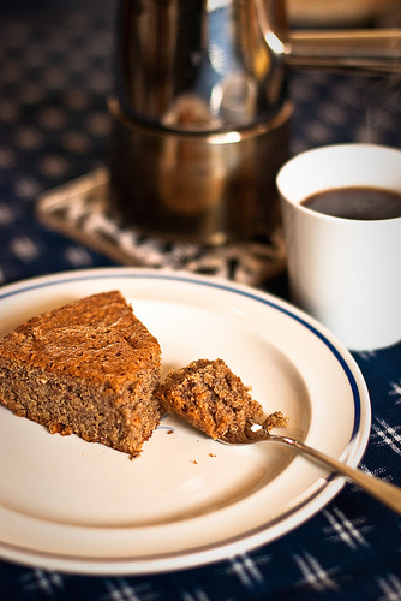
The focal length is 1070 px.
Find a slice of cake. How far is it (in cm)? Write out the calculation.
Pixel: (213, 399)
Edges: (166, 380), (281, 426)
Size in pixels = sqrt((281 - 166)**2 + (426 - 380)**2) = 124 px
Actual size ~ 5.2 cm
Depth = focal length * actual size / size in pixels = 1070 * 5.2 / 124 = 44.9 cm
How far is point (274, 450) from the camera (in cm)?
43.9
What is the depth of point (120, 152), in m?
0.561
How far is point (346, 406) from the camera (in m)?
0.443
